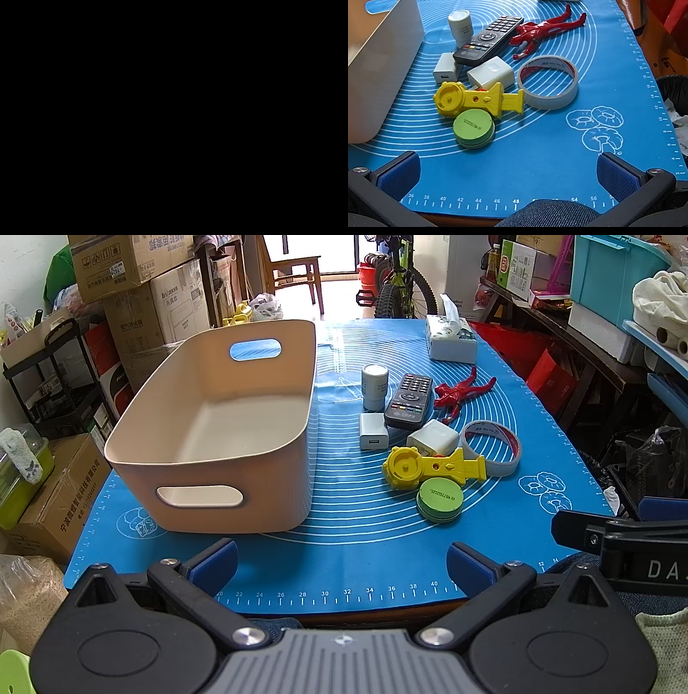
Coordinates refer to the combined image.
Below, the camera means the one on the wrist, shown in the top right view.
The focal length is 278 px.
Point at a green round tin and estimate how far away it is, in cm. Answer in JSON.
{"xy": [474, 128], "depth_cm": 32.0}
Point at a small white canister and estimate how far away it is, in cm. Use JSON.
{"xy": [461, 27], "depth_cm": 43.8}
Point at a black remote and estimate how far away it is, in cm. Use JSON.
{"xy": [490, 45], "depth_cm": 41.3}
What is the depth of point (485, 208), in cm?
26.7
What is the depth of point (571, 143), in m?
0.311
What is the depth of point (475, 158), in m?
0.312
